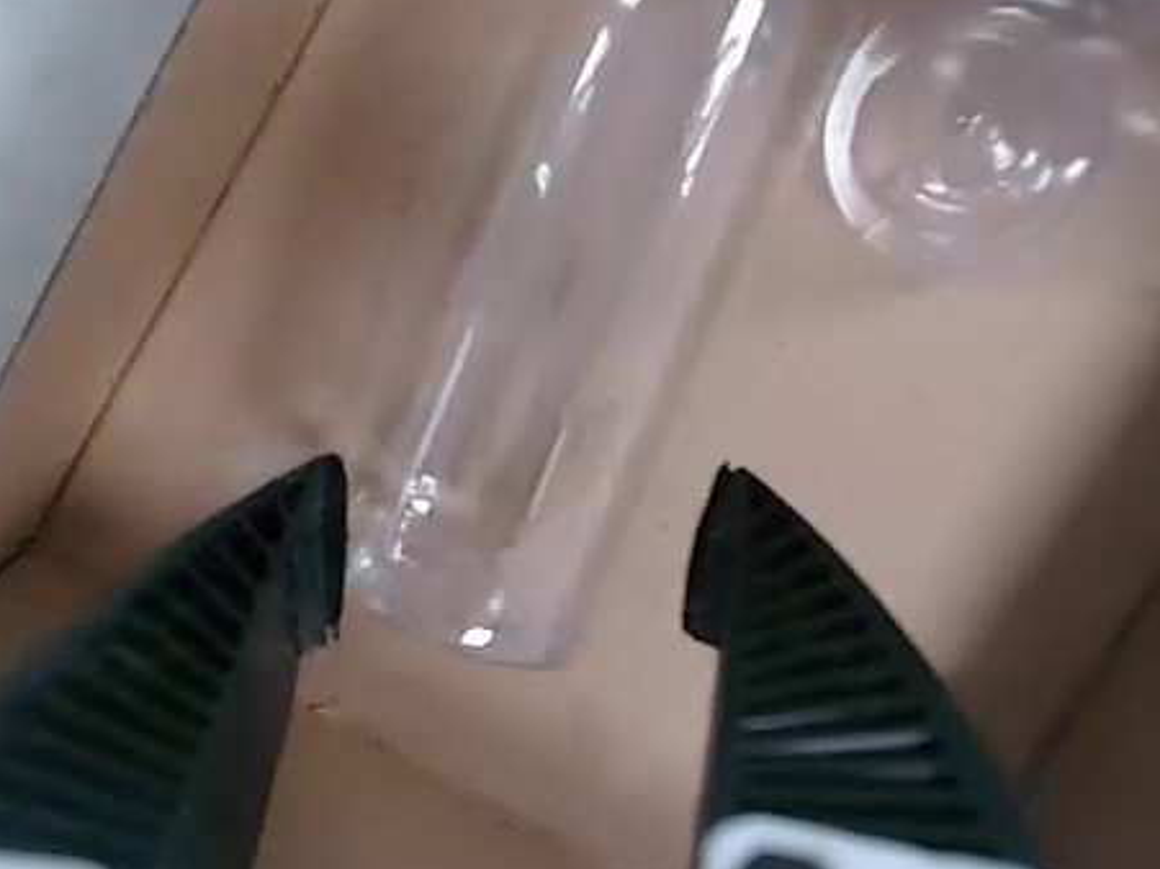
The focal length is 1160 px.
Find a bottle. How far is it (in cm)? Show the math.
Location: (677, 29)
Edges: (495, 144), (734, 246)
Apparent span = sqrt((734 - 495)**2 + (246 - 144)**2) = 260 px
Real span ~ 3.8 cm
Distance from the camera = focal length * real span / apparent span = 1160 * 3.8 / 260 = 17.0 cm
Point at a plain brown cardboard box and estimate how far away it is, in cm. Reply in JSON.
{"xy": [1009, 453], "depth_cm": 17.2}
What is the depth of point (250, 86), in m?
0.150
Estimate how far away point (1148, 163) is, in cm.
16.8
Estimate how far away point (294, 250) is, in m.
0.170
